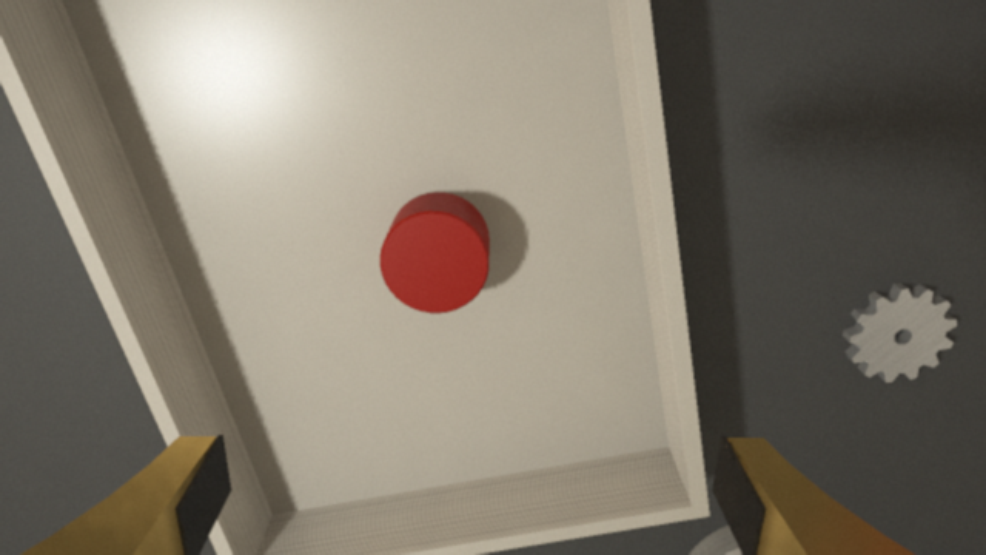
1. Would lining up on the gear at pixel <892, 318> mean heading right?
Yes
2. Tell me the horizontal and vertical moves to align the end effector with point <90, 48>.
About 159 mm left and 43 mm up.
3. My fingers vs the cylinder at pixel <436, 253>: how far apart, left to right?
About 17 mm left, I think.
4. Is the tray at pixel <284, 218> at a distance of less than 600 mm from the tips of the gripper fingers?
Yes
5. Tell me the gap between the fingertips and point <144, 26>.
About 262 mm from point <144, 26>.
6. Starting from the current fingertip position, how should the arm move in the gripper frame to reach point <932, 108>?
The fingertips need to go 195 mm right, 18 mm up and 215 mm forward.
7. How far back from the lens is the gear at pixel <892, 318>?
I'd say 325 mm.
